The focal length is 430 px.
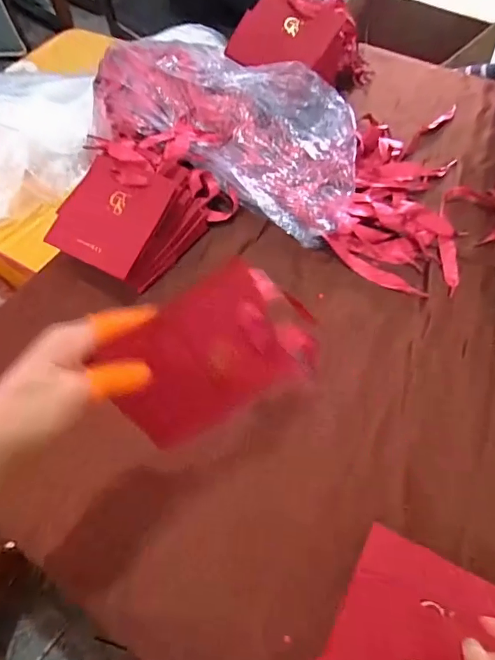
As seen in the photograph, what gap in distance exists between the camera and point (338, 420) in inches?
18.35

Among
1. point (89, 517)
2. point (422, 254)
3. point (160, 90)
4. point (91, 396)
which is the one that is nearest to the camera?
point (91, 396)

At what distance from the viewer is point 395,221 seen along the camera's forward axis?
568 mm

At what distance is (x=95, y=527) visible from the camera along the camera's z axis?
0.428 m

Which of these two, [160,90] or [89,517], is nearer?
[89,517]

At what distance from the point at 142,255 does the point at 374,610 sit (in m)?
0.440

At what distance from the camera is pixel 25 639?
81.5 cm

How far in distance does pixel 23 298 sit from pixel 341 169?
1.519 feet

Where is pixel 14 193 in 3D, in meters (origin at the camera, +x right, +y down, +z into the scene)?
(-0.389, -0.228, 0.715)

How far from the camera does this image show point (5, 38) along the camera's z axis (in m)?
0.969

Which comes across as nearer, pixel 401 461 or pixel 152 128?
pixel 401 461

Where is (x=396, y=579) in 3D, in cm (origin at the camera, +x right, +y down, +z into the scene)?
(13.2, 22.0, 37.8)

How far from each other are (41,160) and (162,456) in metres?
0.570

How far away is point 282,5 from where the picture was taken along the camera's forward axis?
689 mm

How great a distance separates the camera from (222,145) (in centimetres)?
62.1

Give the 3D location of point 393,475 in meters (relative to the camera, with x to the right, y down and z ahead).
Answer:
(0.148, 0.147, 0.436)

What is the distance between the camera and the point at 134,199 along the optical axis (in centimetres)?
54.9

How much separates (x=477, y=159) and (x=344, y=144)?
226 mm

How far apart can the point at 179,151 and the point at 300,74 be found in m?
0.239

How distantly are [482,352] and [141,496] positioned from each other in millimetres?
413

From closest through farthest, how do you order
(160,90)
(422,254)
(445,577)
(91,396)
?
1. (91,396)
2. (445,577)
3. (422,254)
4. (160,90)

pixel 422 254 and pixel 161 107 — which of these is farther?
pixel 161 107

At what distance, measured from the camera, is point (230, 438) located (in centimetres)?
46.7
